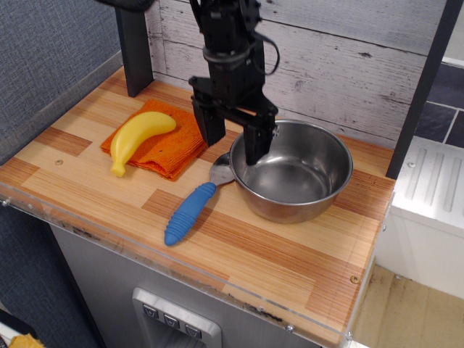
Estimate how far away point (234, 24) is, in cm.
34.8
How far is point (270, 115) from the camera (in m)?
0.380
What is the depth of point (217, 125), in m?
0.452
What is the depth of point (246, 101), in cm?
38.8
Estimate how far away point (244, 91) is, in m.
0.395
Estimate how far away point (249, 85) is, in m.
0.396
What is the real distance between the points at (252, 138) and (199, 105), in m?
0.067
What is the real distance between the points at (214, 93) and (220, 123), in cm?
5.8
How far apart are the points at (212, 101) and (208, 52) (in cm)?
6.8
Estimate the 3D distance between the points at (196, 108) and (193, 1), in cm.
10.7
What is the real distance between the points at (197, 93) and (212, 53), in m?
0.068
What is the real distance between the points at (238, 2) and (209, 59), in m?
0.053
